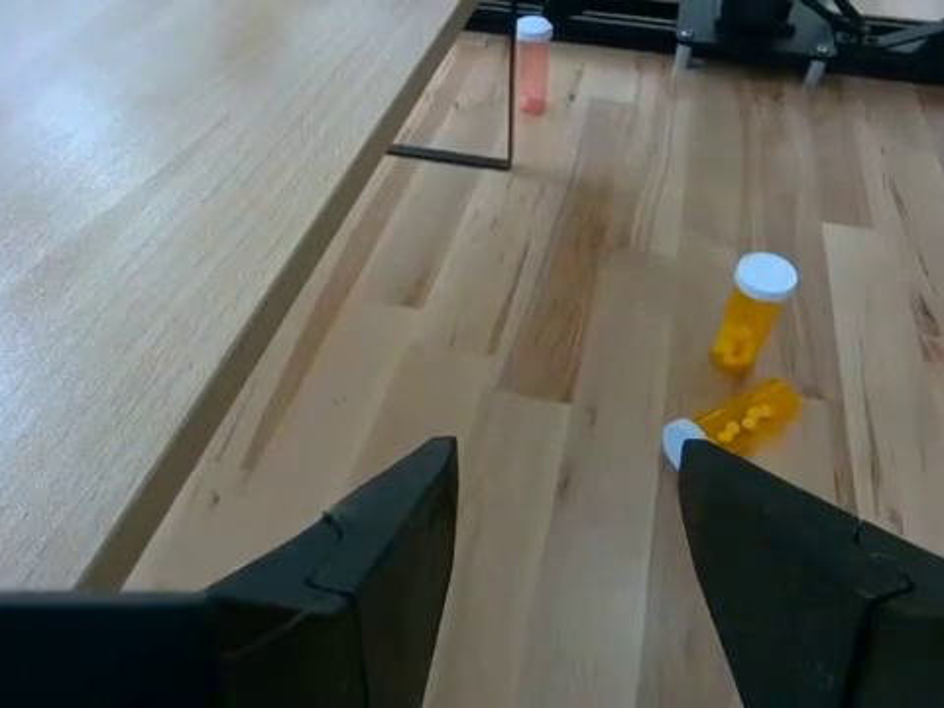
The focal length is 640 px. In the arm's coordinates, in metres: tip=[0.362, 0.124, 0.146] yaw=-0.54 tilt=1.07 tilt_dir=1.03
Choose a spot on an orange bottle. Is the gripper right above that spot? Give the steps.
Orange bottle: at (766, 276)
Going straight down, the gripper lands at: (552, 703)
Offset right in the image ~ 0.099 m
Offset up in the image ~ 0.161 m
Image right, in the arm's axes = (cos(yaw), sin(yaw)) = (cos(-0.54), sin(-0.54)) = (0.858, -0.514)
Image up, in the arm's axes = (-sin(yaw), cos(yaw)) = (0.514, 0.858)
Move = offset right * image right + offset up * image up = 0.099 * (0.858, -0.514) + 0.161 * (0.514, 0.858) = (0.168, 0.087) m
Target = tip + move = (0.362, 0.124) + (0.168, 0.087) = (0.530, 0.211) m
Distance to move = sqrt(0.168**2 + 0.087**2) = 0.189 m
Lined up (within 0.02 m)? 0.189 >= 0.02, so no
